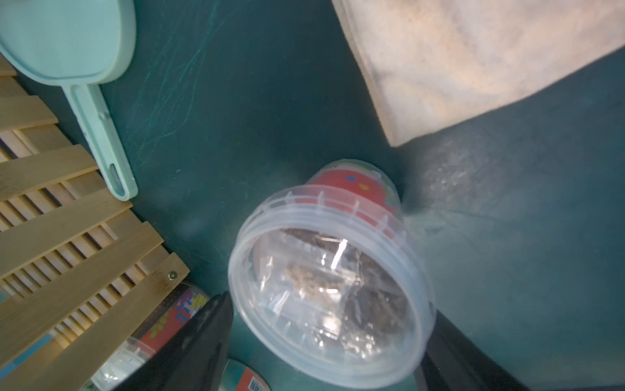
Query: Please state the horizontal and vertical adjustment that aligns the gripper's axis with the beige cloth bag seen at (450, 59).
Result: Right by 2.0 inches and up by 3.5 inches.
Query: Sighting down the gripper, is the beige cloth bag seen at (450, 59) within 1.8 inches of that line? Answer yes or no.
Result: No.
